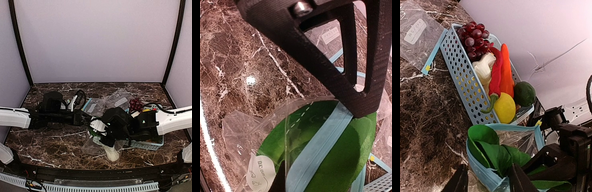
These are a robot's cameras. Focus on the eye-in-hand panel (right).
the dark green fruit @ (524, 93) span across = 6.3 centimeters
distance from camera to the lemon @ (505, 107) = 28.5 centimeters
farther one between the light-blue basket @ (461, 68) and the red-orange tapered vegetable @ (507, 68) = The red-orange tapered vegetable
